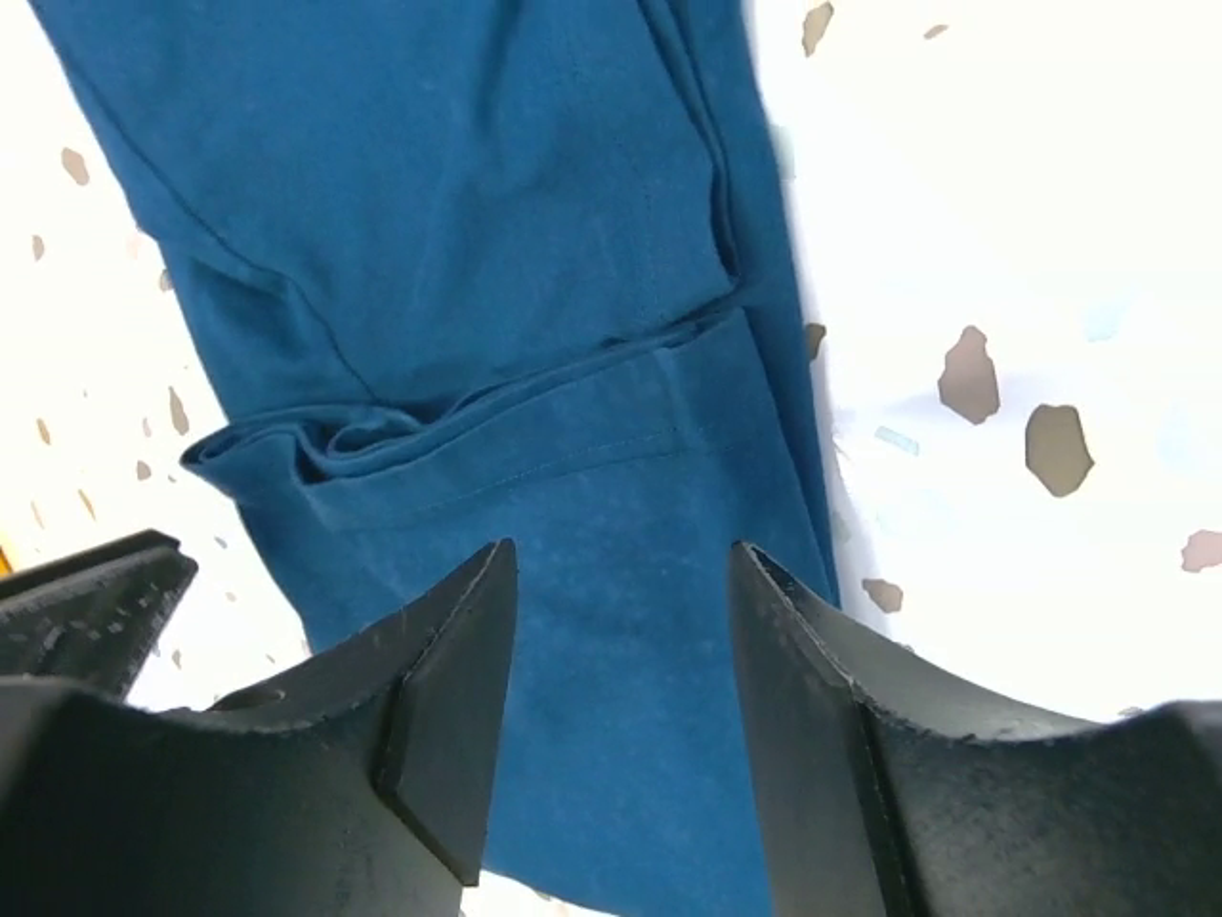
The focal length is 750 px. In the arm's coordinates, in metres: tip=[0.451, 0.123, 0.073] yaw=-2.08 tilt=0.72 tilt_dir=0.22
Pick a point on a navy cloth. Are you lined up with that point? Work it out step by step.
Navy cloth: pixel (472, 237)
Where the gripper would land if it went straight down: (718, 483)
Error right in the picture ~ -0.074 m
Error up in the picture ~ 0.057 m
Picture right, in the arm's axes = (cos(yaw), sin(yaw)) = (cos(-2.08), sin(-2.08)) = (-0.487, -0.873)
Picture up, in the arm's axes = (-sin(yaw), cos(yaw)) = (0.873, -0.487)
Move = error right * picture right + error up * picture up = -0.074 * (-0.487, -0.873) + 0.057 * (0.873, -0.487) = (0.086, 0.037) m
New position = tip + move = (0.451, 0.123) + (0.086, 0.037) = (0.537, 0.160) m
Distance to move = sqrt(0.086**2 + 0.037**2) = 0.094 m
Lined up (within 0.02 m)? 0.094 >= 0.02, so no
